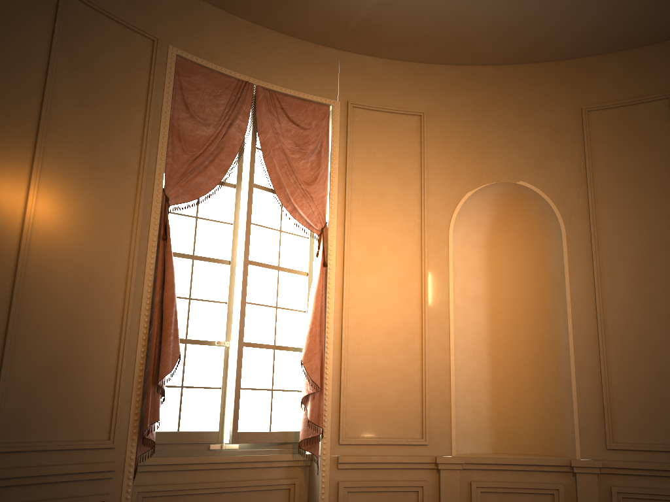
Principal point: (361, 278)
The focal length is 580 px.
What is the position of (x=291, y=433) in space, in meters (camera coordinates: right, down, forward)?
(-0.53, 1.18, 4.40)

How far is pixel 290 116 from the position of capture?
4.70m

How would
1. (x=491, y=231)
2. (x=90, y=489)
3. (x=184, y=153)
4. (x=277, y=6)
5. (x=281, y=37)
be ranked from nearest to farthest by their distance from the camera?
(x=90, y=489)
(x=184, y=153)
(x=277, y=6)
(x=281, y=37)
(x=491, y=231)

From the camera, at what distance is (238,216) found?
452cm

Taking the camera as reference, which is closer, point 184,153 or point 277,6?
point 184,153

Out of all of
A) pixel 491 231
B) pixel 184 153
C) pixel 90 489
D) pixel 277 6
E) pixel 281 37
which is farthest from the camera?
pixel 491 231

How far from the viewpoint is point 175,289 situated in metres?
3.82

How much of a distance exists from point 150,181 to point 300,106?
147 centimetres

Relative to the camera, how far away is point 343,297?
4.54 meters

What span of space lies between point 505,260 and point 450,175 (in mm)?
941

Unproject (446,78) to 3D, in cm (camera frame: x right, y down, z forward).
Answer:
(76, -178, 518)

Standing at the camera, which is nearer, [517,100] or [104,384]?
[104,384]

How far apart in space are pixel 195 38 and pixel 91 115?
112 centimetres

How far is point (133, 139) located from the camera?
12.7 feet

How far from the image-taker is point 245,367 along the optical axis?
4.24 m

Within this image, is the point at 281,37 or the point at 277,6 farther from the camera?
the point at 281,37

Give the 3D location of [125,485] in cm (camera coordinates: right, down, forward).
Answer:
(-143, 127, 352)

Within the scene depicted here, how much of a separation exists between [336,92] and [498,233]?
75.1 inches

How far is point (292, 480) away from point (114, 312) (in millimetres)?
1804

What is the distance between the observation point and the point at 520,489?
4378 mm

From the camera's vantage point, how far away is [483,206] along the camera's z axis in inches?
204

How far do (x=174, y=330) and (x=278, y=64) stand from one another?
237cm

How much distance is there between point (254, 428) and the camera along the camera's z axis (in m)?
4.22
